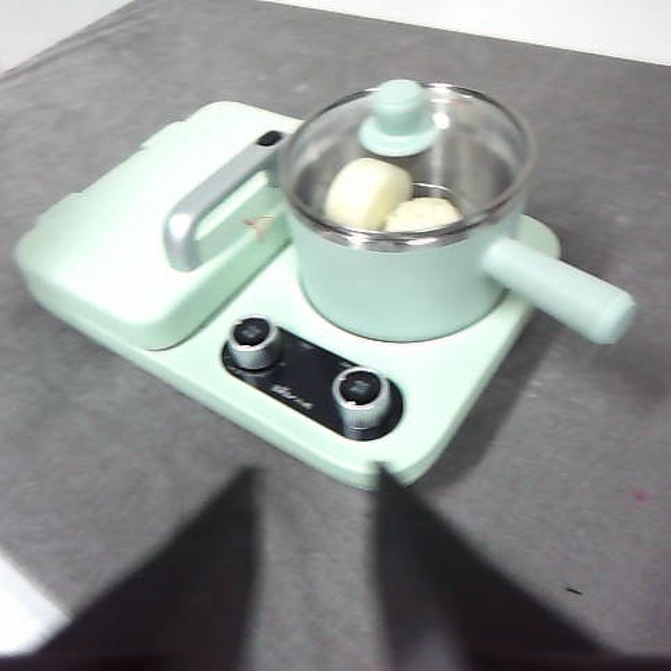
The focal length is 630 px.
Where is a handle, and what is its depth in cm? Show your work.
Pixel: (587, 304)
Edge pixels: (487, 251), (628, 327)
Size in pixels = sqrt((628 - 487)**2 + (327 - 251)**2) = 160 px
True size ~ 8.6 cm
Distance = focal length * true size / size in pixels = 630 * 8.6 / 160 = 33.9 cm
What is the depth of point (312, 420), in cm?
38.1
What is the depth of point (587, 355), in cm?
45.8
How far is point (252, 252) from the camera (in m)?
0.463
